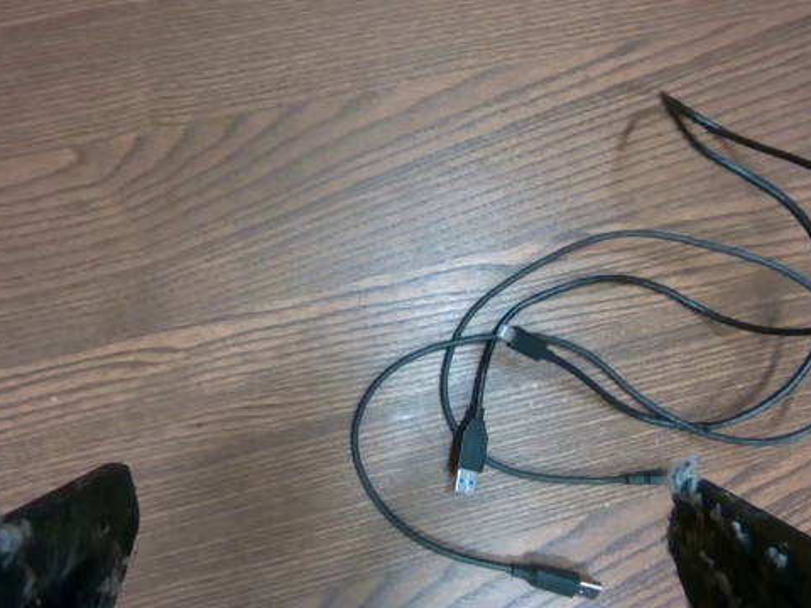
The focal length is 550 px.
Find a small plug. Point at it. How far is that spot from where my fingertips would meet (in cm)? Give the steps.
Where the fingertips would meet: pixel (407, 499), depth ~ 9.5 cm
Small plug: pixel (472, 438), depth ~ 30.7 cm
Forward = object depth - fingertip depth = 30.7 - 9.5 = 21.2 cm
Right of the fingertips ~ 3.4 cm
Down from the fingertips ~ 4.1 cm
Distance = sqrt(forward**2 + right**2 + down**2) = sqrt(21.2**2 + 3.4**2 + 4.1**2) = 21.9 cm
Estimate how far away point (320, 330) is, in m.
0.323
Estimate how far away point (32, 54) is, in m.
0.336
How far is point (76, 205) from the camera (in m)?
0.324
